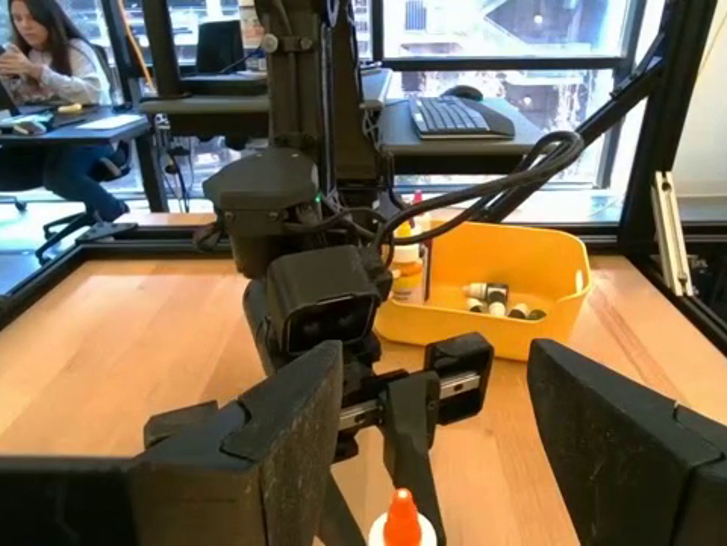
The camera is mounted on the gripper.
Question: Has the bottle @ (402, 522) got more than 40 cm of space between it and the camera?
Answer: No.

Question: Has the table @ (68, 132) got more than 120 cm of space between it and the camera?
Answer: Yes.

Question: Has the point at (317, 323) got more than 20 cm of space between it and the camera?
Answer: Yes.

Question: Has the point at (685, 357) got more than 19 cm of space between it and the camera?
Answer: Yes.

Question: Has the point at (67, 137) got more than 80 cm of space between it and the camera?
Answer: Yes.

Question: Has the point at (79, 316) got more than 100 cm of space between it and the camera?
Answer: No.

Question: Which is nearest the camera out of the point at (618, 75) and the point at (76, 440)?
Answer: The point at (76, 440).

